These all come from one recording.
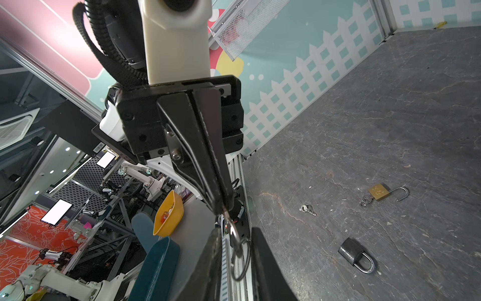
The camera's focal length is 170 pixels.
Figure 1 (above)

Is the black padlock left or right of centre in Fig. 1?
right
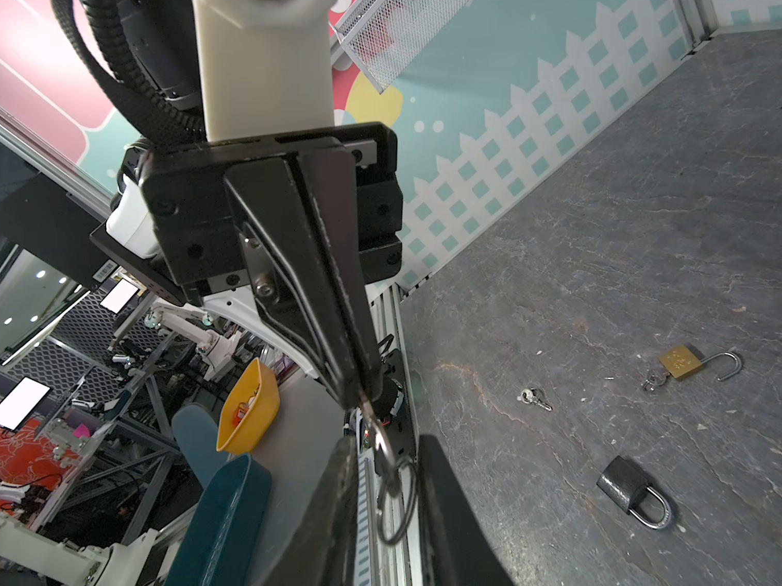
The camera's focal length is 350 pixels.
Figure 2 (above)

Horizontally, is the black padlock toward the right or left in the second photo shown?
right
